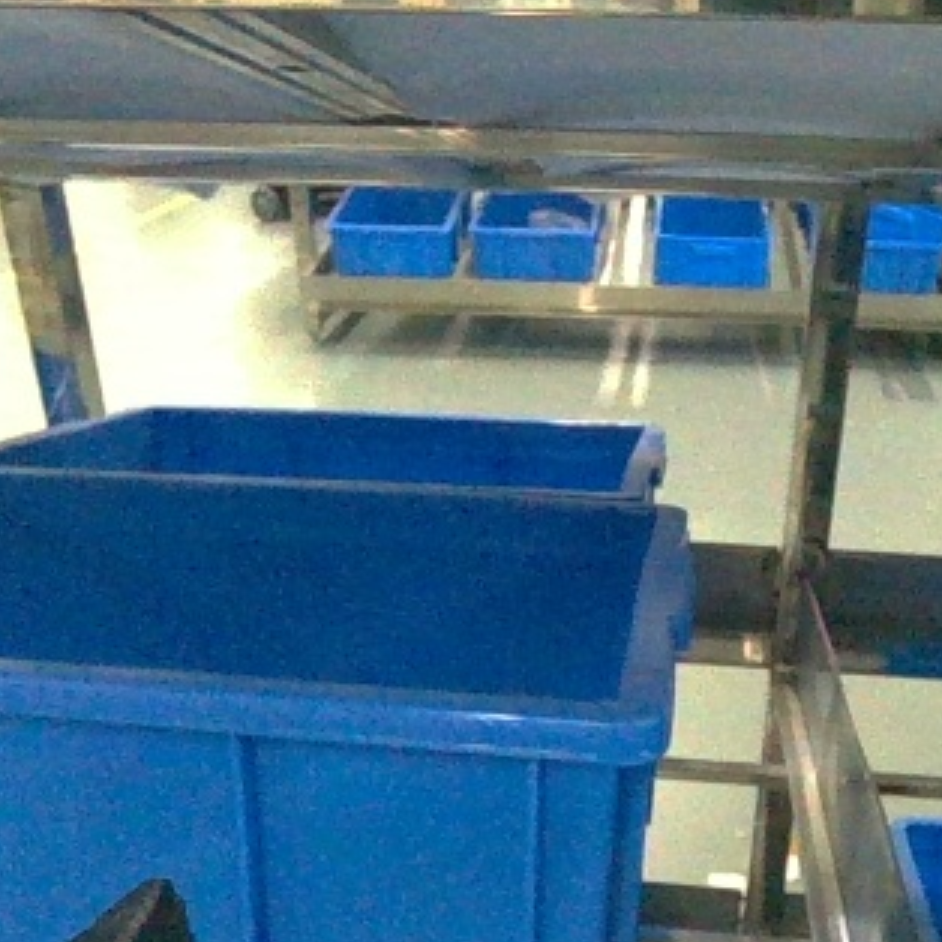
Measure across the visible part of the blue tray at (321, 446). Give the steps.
Real span ≈ 47.8 cm
Edges: (39, 432), (665, 463)
Span in the image = √((665 - 39)² + (463 - 432)²) = 627 px
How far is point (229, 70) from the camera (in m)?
0.355
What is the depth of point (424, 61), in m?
0.325
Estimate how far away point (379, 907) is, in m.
0.415
